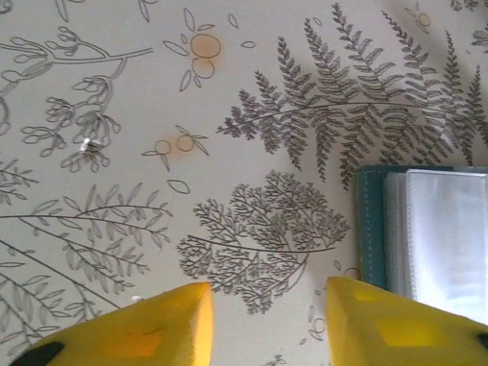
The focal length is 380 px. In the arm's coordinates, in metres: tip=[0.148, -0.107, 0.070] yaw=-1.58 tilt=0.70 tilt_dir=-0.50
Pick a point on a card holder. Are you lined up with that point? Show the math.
Card holder: at (370, 219)
Spot straight below the gripper: (213, 268)
Error right in the image ~ 0.073 m
Error up in the image ~ 0.018 m
Image right, in the arm's axes = (cos(yaw), sin(yaw)) = (cos(-1.58), sin(-1.58)) = (-0.009, -1.000)
Image up, in the arm's axes = (-sin(yaw), cos(yaw)) = (1.000, -0.009)
Move = error right * image right + error up * image up = 0.073 * (-0.009, -1.000) + 0.018 * (1.000, -0.009) = (0.017, -0.073) m
Goal = tip + move = (0.148, -0.107) + (0.017, -0.073) = (0.165, -0.180) m
Length of the move = sqrt(0.017**2 + (-0.073)**2) = 0.075 m
Lined up (within 0.02 m)? 0.075 >= 0.02, so no
